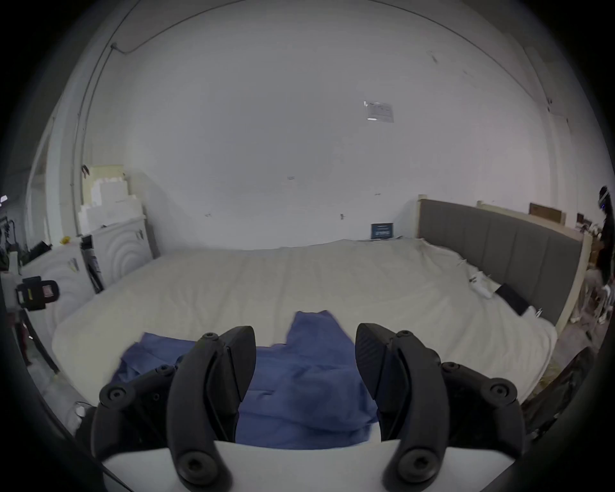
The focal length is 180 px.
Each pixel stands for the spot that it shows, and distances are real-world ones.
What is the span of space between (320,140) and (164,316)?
4.240ft

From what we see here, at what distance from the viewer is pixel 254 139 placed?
1079 millimetres

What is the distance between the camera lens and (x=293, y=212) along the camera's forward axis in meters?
1.240

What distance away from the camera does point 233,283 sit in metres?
0.732

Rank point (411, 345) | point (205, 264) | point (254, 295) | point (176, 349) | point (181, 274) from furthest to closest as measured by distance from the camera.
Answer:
point (205, 264), point (181, 274), point (254, 295), point (176, 349), point (411, 345)

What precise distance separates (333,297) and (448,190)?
140.5cm

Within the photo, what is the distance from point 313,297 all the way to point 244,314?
241mm

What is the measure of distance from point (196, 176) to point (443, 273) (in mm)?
1636

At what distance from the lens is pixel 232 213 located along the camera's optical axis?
1.227m

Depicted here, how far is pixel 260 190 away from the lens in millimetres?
1188

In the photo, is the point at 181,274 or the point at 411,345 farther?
the point at 181,274

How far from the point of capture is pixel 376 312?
51.7 centimetres

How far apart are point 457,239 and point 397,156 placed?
745 millimetres

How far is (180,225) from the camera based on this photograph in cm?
123.7

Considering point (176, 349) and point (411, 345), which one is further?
point (176, 349)

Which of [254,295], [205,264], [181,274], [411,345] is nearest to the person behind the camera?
[411,345]

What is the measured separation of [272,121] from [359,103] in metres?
0.643

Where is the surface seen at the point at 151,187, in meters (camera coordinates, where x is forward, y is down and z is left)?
(1.128, -0.501, 1.336)

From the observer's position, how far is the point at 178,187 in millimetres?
1148

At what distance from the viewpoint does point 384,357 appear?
0.243ft

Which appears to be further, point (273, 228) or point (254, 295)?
point (273, 228)

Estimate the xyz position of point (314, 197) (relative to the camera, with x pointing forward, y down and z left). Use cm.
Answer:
(121.7, -33.4, -4.4)

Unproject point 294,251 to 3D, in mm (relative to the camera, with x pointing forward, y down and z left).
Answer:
(1104, 33, 82)
